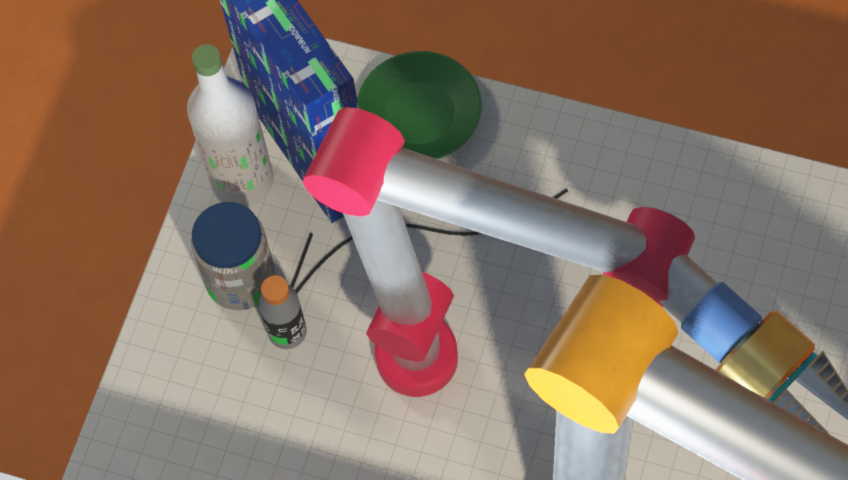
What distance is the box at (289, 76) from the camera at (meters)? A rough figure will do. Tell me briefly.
Depth: 2.4 metres.
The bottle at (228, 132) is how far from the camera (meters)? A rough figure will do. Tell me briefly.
Somewhere near 2.5 metres.
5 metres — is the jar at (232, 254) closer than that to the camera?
yes
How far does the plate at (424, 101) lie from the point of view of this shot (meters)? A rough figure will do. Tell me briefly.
2.7 metres, roughly.
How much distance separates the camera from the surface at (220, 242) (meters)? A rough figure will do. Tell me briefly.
It's roughly 2.5 metres from the lens.
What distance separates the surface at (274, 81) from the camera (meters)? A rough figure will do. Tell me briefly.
Depth: 2.5 metres.
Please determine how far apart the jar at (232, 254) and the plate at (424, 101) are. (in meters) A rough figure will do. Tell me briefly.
About 0.4 metres apart.
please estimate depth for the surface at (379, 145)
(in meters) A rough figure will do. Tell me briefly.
About 2.1 metres.
